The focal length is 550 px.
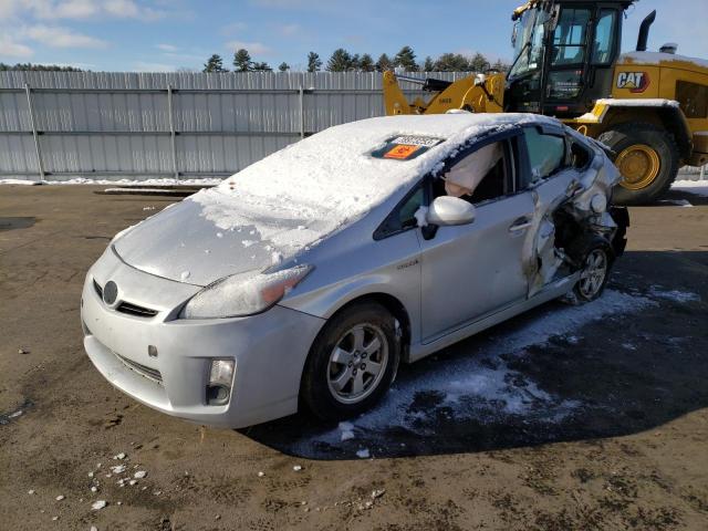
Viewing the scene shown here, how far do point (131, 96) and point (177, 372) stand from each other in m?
12.9

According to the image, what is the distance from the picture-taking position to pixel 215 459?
9.13 feet

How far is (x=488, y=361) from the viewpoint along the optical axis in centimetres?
377

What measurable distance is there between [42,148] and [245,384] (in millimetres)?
13882

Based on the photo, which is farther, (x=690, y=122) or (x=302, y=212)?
(x=690, y=122)

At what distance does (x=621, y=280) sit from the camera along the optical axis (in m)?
5.55

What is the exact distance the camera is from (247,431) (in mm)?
3010

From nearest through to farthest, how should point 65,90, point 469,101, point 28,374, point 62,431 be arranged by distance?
1. point 62,431
2. point 28,374
3. point 469,101
4. point 65,90

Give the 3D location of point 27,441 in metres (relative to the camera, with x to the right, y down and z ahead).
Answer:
(-1.75, 0.94, 2.93)

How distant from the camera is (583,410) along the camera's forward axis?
10.5 feet

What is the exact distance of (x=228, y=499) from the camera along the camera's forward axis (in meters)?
2.51

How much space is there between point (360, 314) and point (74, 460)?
5.32 ft

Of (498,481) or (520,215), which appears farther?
(520,215)

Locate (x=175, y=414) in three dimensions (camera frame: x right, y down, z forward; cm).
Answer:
(-85, 71, 261)

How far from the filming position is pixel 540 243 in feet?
13.3

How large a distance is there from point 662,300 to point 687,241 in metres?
2.90

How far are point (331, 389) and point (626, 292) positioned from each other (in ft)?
11.7

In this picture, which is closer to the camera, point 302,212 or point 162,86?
point 302,212

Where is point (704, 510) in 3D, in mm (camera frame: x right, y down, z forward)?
(1548, 1083, 2422)

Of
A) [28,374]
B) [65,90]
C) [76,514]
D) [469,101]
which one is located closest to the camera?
[76,514]

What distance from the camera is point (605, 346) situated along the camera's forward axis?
4.05 meters

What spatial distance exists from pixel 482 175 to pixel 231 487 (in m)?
2.47

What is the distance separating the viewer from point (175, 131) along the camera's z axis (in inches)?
540
